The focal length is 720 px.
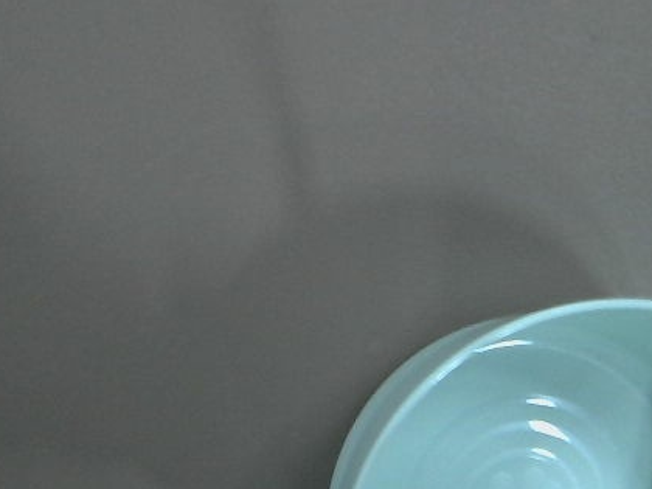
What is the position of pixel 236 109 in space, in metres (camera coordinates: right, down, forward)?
(-0.021, -0.032, 0.168)

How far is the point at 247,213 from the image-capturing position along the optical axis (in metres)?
0.172

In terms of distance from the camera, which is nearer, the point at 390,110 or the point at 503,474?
the point at 390,110

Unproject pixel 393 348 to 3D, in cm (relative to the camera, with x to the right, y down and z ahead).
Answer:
(1.6, 2.5, 18.1)

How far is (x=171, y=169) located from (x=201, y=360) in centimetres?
4.7

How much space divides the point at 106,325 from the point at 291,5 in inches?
3.46

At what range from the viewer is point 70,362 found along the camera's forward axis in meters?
0.173

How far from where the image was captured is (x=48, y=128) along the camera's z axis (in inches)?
6.48

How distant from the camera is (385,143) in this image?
0.568 feet

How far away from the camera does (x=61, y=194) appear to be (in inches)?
6.57

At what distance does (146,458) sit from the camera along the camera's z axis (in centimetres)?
17.7

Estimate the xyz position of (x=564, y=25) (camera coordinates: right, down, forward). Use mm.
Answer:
(57, -52, 173)

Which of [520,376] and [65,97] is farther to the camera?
[520,376]

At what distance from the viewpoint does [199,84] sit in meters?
0.167

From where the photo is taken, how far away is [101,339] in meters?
0.173

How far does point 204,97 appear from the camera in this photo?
0.167 meters

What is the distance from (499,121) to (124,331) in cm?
10.3

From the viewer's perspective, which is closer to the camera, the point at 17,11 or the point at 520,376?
the point at 17,11

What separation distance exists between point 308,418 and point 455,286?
0.049 metres

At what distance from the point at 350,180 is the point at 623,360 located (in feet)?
0.270

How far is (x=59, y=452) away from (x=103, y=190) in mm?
65
